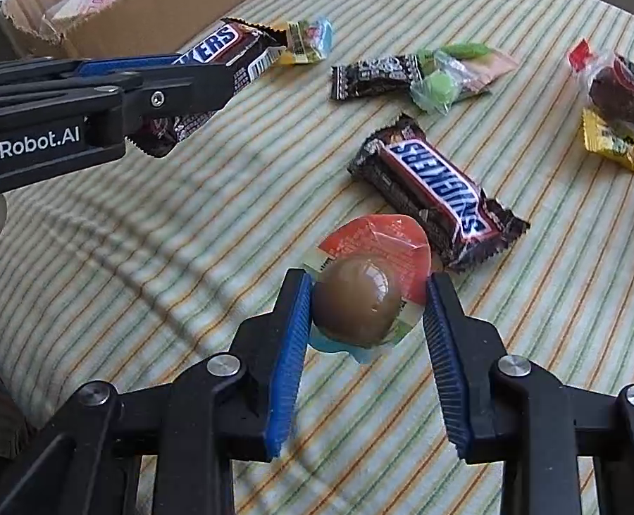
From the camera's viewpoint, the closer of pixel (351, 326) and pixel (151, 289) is pixel (351, 326).
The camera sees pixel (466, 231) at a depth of 160 millimetres.
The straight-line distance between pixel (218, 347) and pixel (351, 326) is 72 millimetres.
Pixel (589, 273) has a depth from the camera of 158 millimetres.
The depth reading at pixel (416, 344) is 157 millimetres.
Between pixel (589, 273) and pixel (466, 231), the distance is 60 millimetres.
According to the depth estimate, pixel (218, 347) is 166 millimetres from the camera.
